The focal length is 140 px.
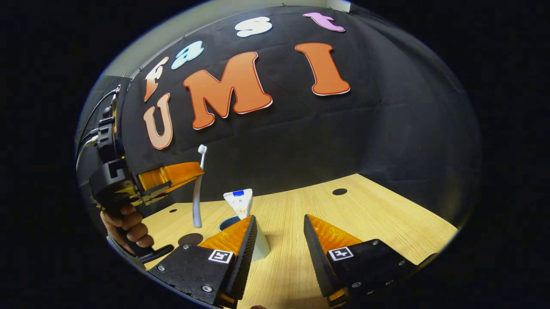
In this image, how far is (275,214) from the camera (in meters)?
0.397

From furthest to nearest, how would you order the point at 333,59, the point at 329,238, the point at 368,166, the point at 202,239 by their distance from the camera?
the point at 368,166
the point at 333,59
the point at 202,239
the point at 329,238

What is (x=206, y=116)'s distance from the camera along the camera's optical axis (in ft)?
1.619

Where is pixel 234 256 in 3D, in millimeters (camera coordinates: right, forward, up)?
(-28, 67, -75)

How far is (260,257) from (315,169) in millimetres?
416

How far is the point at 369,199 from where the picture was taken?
316mm

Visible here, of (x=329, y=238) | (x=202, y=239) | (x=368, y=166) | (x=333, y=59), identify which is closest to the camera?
(x=329, y=238)

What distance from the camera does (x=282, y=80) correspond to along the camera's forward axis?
430 mm

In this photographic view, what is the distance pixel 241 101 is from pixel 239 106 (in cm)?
2.5

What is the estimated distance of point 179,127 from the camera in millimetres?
514

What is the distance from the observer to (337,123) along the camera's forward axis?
18.28 inches

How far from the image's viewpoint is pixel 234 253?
0.237 feet

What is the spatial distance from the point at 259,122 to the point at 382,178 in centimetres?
60.7

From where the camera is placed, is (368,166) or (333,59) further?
(368,166)

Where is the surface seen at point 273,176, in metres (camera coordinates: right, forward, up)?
(-0.009, 0.554, -0.085)

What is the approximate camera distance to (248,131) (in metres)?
0.503

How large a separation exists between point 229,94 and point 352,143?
0.528 meters

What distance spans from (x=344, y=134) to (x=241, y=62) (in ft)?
1.716

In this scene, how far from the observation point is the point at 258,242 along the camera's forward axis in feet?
0.677

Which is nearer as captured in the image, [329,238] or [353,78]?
[329,238]

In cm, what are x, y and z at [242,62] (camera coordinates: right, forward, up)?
(-13.1, 41.0, 43.5)

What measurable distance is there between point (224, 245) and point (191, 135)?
58.3 cm

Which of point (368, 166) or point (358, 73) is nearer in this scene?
point (358, 73)
